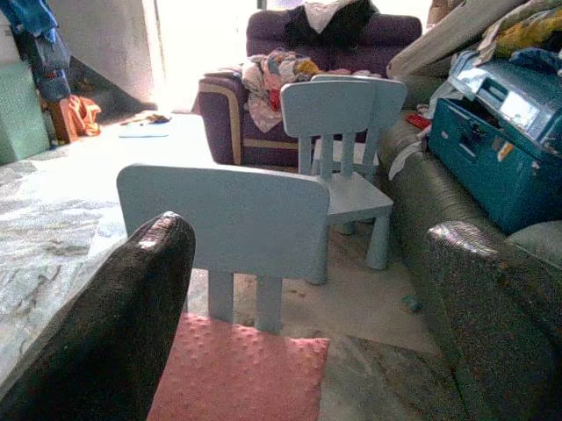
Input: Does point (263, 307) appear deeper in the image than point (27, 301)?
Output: no
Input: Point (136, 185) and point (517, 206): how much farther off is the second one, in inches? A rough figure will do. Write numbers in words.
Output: four inches
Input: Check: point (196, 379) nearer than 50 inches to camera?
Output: yes
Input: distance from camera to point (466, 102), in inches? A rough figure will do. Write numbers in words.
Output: forty-two inches
